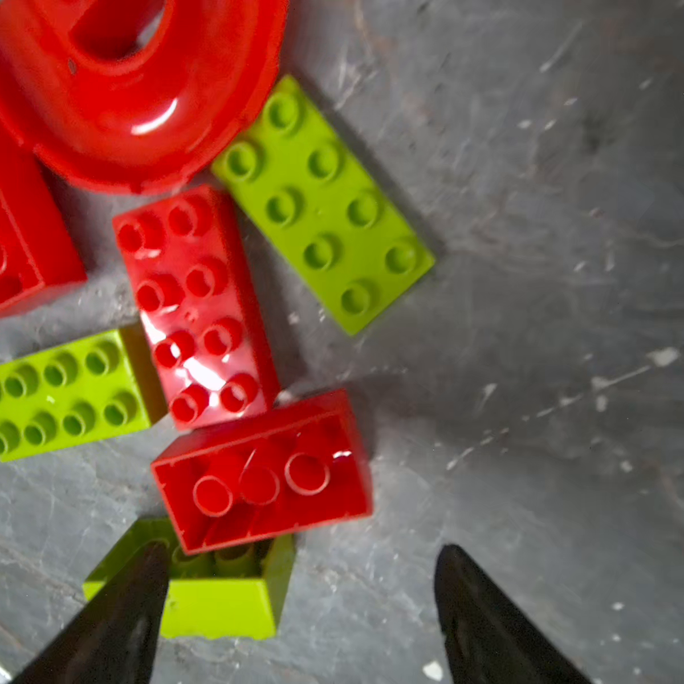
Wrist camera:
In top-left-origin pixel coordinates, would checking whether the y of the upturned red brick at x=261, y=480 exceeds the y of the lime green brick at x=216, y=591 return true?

no

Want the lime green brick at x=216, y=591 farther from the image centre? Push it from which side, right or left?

right

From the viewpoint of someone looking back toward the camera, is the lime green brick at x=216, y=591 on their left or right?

right

